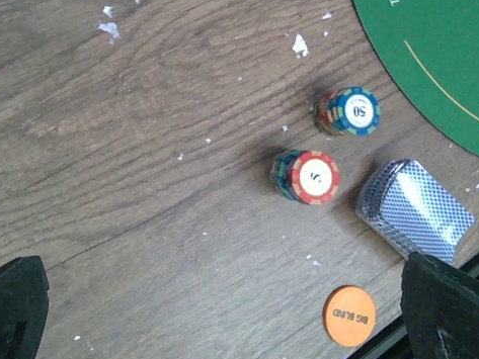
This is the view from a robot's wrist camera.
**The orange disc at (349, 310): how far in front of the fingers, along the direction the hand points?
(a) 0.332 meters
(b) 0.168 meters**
b

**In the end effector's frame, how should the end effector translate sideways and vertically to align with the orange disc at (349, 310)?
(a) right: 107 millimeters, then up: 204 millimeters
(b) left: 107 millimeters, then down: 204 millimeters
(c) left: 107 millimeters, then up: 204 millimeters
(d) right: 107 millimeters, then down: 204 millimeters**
d

